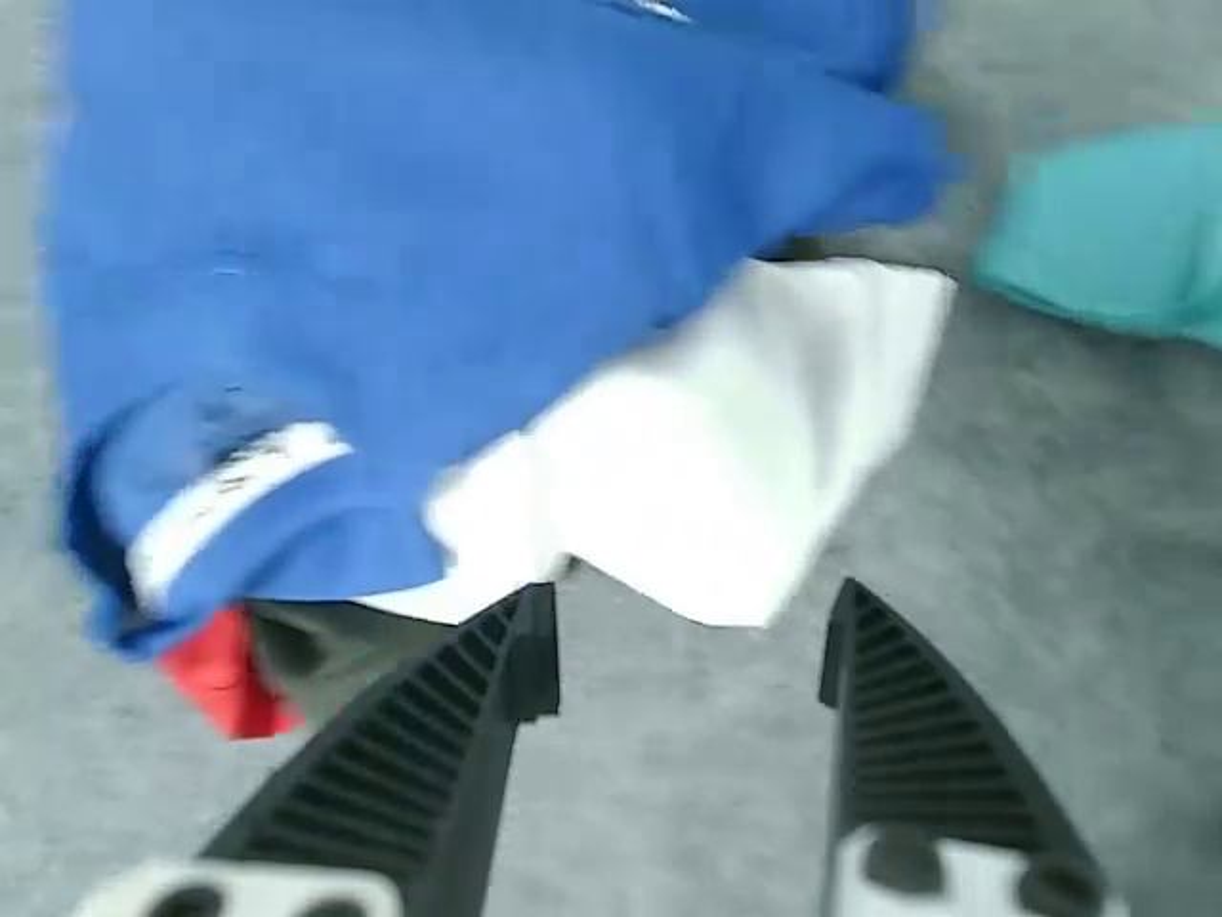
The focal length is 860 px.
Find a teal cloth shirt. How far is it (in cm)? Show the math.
Pixel: (1117, 230)
Edges: (1096, 136), (1096, 325)
Size in the image = 325 - 136 = 189 px
Physical size ≈ 6.0 cm
Distance from the camera = focal length * physical size / size in the image = 860 * 6.0 / 189 = 27.3 cm
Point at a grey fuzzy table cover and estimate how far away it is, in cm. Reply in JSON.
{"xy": [1070, 574], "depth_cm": 26.6}
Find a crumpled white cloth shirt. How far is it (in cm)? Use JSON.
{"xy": [726, 459], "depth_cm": 21.2}
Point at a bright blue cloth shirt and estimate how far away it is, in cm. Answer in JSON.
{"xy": [440, 249], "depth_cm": 16.7}
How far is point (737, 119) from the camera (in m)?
0.172
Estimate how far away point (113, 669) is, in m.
0.327
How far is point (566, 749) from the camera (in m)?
0.292
